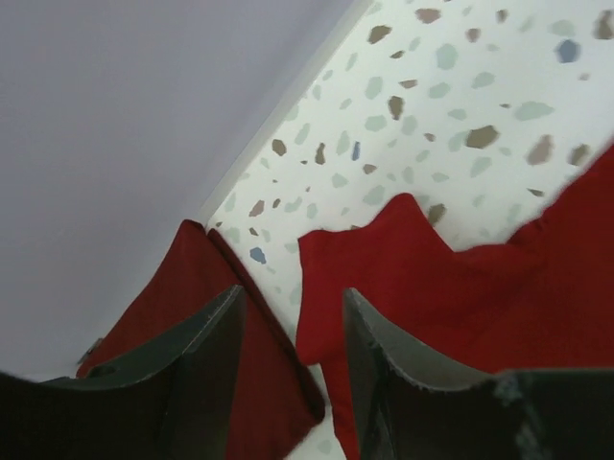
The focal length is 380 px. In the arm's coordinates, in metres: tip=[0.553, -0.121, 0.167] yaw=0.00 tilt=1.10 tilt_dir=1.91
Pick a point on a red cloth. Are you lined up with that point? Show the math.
Red cloth: pixel (525, 302)
Going straight down, the gripper lands at: (395, 294)
Gap right in the picture: about 0.074 m
Gap up in the picture: about -0.005 m
Picture right, in the arm's axes = (cos(yaw), sin(yaw)) = (cos(0.00), sin(0.00)) = (1.000, 0.000)
Picture up, in the arm's axes = (-sin(yaw), cos(yaw)) = (0.000, 1.000)
Move = gap right * picture right + gap up * picture up = 0.074 * (1.000, 0.000) + (-0.005) * (0.000, 1.000) = (0.074, -0.005) m
New position = tip + move = (0.553, -0.121) + (0.074, -0.005) = (0.627, -0.126) m
Length of the move = sqrt(0.074^2 + (-0.005)^2) = 0.074 m
Lined up (within 0.02 m)? 0.074 >= 0.02, so no
